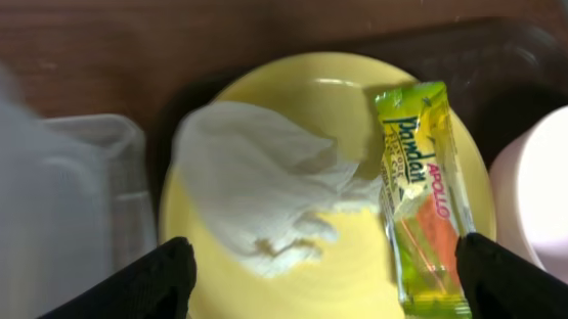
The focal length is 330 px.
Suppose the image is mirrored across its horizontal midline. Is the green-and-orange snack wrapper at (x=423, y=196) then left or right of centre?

Right

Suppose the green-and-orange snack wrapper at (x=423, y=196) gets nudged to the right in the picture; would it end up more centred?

No

